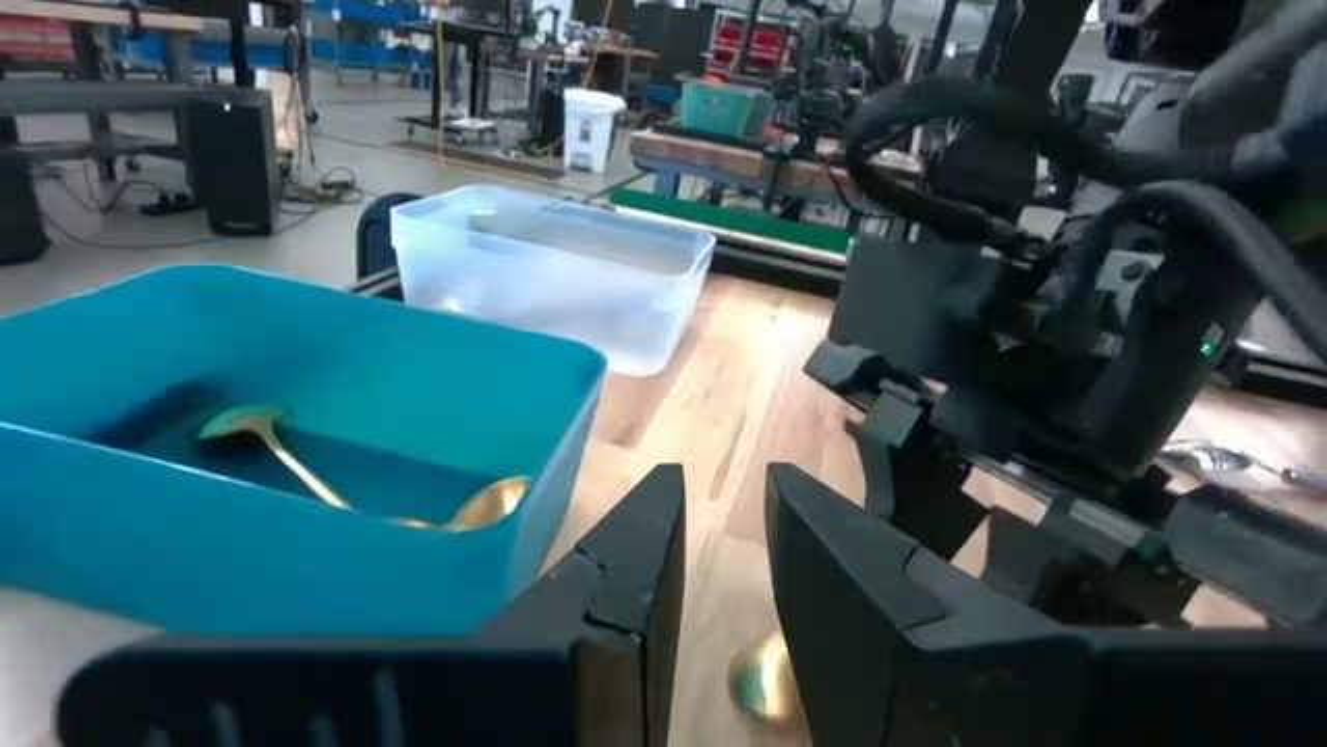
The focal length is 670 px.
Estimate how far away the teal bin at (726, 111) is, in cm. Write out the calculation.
Actual span ≈ 23.0 cm
Edges: (683, 104), (769, 115)
Span in pixels = sqrt((769 - 683)^2 + (115 - 104)^2) = 87 px
Depth = focal length * actual span / span in pixels = 670 * 23.0 / 87 = 177.1 cm
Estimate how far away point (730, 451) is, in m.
0.345
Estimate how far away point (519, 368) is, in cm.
27.4
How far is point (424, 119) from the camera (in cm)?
524.3
